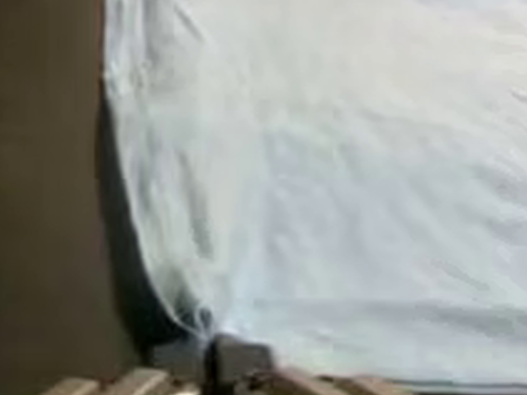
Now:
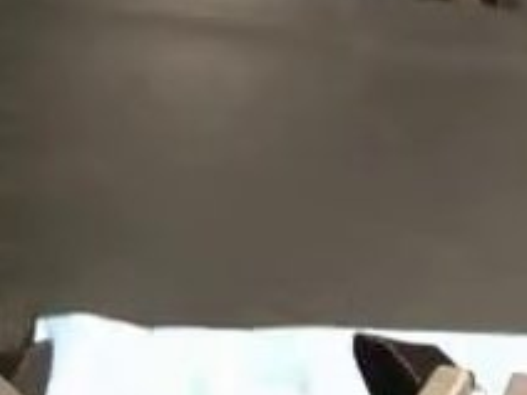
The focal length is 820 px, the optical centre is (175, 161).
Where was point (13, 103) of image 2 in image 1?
out of view
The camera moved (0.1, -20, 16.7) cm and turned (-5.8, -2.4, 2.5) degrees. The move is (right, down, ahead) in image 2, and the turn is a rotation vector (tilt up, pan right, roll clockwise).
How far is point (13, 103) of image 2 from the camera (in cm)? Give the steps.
Match in image 1: out of view, so can't triangulate
Depth by eye ~ 31.8 cm
